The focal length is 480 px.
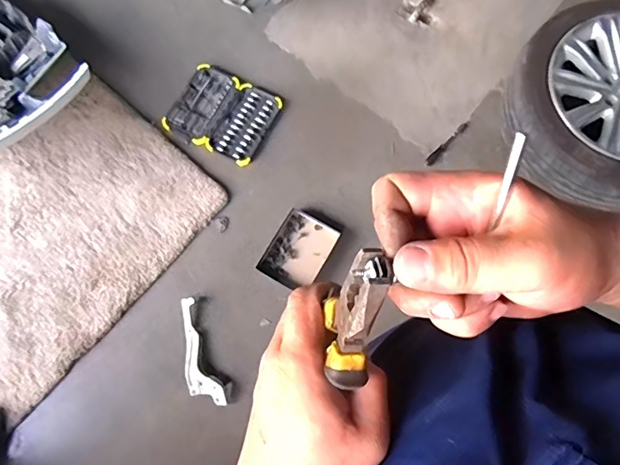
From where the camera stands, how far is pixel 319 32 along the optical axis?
1.66m

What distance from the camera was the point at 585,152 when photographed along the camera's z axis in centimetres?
126.4

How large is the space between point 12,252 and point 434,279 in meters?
1.62

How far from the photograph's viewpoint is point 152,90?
1.63 metres

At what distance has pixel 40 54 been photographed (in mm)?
1586

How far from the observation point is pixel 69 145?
1.61 metres

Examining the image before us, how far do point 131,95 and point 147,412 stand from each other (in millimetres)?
1009

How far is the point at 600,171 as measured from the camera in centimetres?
125.6

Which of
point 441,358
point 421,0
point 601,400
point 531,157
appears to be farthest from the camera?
point 421,0

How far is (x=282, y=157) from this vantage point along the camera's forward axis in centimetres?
153.2

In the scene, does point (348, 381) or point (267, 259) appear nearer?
point (348, 381)

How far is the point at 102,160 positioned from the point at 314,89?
0.74 metres

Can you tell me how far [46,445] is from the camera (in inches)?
54.03

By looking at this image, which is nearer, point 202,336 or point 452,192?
point 452,192

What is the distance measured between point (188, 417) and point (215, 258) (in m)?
0.45

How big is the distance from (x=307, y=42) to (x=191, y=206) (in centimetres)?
70.6

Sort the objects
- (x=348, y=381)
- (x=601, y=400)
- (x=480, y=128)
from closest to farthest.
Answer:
1. (x=601, y=400)
2. (x=348, y=381)
3. (x=480, y=128)

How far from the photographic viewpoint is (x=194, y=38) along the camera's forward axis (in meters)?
1.68

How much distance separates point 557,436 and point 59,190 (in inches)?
65.04

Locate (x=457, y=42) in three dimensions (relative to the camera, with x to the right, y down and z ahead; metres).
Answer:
(0.525, -0.672, 1.659)

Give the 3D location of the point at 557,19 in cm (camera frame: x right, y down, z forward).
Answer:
(73.3, -63.0, 136.9)

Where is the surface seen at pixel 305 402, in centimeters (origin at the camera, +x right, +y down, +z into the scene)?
(-0.2, 9.6, 26.8)

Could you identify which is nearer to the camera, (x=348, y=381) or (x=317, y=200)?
(x=348, y=381)
